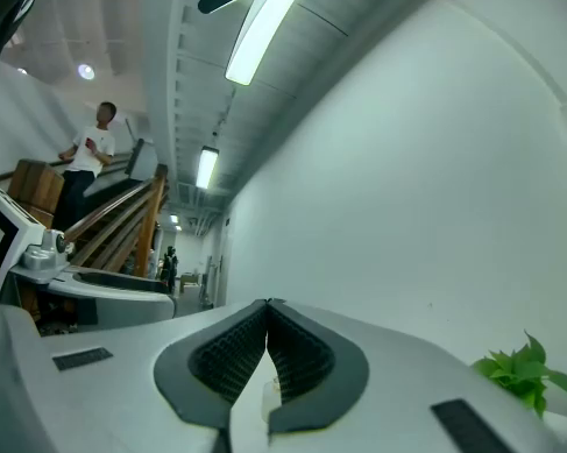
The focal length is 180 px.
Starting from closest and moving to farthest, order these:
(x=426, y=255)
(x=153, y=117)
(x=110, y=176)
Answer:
(x=426, y=255) → (x=153, y=117) → (x=110, y=176)

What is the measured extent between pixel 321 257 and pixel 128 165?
540.6cm

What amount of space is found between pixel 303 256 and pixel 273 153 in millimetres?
1214

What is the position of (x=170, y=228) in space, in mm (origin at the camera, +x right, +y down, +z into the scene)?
(-3142, 119, 4363)

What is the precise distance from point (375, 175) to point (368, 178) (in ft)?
0.117

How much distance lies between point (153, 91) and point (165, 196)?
8.161 ft

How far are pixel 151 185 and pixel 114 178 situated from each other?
2.168 metres

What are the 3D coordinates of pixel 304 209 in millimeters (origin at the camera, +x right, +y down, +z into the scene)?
(134, -110, 1110)

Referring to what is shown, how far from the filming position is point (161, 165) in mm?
2249

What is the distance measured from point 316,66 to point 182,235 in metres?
4.782

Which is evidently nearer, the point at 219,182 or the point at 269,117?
the point at 269,117

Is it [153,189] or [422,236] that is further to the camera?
[153,189]

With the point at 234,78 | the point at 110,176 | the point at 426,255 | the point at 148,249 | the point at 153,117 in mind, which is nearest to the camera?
the point at 426,255

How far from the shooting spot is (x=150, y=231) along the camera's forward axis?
205.8 cm

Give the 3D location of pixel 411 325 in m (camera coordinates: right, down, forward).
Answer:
(0.402, 0.317, 0.460)

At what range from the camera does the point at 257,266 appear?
1.657 meters

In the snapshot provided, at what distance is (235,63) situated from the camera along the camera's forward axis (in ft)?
2.666

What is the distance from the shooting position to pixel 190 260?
4333 mm

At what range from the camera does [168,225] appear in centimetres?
431.3

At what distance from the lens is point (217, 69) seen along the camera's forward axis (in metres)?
1.115

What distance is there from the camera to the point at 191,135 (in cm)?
197.4

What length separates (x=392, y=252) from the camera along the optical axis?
0.572 metres

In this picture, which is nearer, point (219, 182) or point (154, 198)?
point (154, 198)
